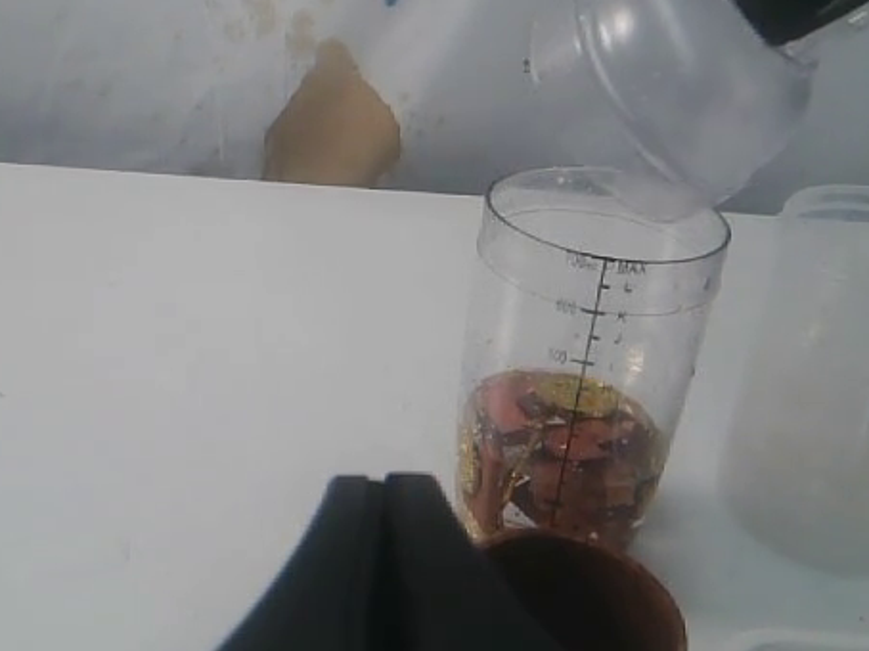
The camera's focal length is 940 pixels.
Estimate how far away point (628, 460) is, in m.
0.342
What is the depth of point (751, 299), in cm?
62.8
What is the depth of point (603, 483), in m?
0.342
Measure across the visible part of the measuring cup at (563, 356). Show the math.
Physical size ≈ 8.1 cm
Edges: (466, 343), (692, 374)
Size in pixels = √((692 - 466)² + (374 - 343)²) = 228 px
